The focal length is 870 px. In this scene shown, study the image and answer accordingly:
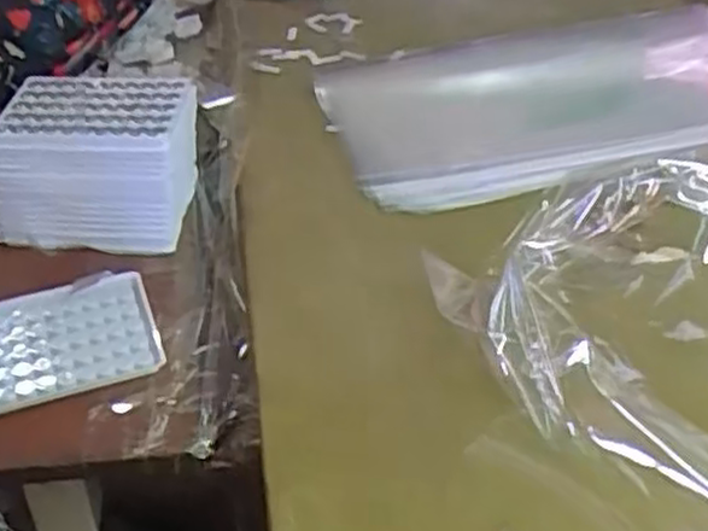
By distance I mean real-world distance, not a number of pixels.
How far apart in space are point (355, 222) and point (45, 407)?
219 millimetres

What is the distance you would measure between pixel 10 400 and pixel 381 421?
0.223 meters

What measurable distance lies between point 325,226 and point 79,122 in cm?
19.2

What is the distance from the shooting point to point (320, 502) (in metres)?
0.399

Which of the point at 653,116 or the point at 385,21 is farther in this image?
the point at 385,21

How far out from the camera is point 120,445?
1.559ft

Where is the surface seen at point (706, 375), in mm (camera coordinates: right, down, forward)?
(198, 62, 504)

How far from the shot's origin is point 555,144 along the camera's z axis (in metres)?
0.606

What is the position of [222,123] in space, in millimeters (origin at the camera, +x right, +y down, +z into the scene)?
(-99, -107, 655)

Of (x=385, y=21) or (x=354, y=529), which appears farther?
(x=385, y=21)

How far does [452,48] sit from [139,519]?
2.312 feet

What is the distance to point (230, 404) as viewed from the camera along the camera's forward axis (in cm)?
49.6

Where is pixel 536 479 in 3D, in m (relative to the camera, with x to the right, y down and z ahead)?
(0.082, 0.096, 0.398)

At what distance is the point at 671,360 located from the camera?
512 mm

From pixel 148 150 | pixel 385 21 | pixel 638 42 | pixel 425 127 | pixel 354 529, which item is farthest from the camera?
pixel 385 21

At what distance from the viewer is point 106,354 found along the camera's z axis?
1.713 ft

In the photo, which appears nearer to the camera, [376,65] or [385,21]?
[376,65]

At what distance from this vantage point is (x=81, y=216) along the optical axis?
594 mm

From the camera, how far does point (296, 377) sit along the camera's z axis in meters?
0.467

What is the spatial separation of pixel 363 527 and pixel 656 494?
0.129 metres

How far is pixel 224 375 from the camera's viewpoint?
1.698 feet

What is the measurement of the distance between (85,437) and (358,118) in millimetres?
320

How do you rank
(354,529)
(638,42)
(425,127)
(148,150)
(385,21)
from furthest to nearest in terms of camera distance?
1. (385,21)
2. (638,42)
3. (425,127)
4. (148,150)
5. (354,529)
